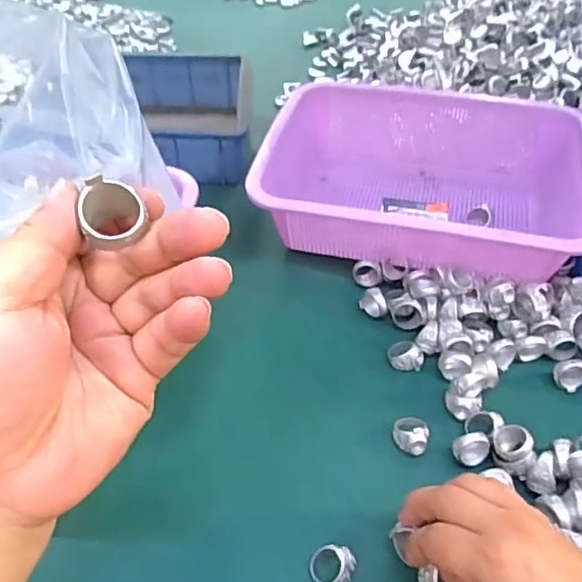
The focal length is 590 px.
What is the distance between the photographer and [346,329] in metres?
0.496

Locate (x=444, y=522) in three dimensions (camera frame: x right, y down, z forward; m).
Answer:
(0.084, 0.126, 0.319)

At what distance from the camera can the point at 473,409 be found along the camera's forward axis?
433mm

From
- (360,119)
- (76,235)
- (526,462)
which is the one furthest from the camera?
(360,119)

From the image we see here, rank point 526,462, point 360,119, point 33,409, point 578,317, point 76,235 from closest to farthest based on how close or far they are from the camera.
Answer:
point 33,409 < point 76,235 < point 526,462 < point 578,317 < point 360,119

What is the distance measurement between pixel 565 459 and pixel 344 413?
0.498 feet

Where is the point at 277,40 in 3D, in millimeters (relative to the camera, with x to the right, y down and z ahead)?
(-20, -373, 873)

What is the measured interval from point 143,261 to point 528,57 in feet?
2.162

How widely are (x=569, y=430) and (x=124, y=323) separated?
37.0 cm

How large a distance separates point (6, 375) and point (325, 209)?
1.257 ft

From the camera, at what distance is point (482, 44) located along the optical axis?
0.724 meters

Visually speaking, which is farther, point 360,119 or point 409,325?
point 360,119

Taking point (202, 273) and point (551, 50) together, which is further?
point (551, 50)

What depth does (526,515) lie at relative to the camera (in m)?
0.307

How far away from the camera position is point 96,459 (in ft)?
0.625

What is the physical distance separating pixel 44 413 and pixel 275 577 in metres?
0.238

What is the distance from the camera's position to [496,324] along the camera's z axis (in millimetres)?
497

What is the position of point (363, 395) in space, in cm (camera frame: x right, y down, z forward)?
(5.6, 8.0, 44.9)

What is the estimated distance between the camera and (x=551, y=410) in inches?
17.89

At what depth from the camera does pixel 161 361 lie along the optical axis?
20.6 cm

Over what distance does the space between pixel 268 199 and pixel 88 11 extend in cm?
58.8

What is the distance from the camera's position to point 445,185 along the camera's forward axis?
2.046ft
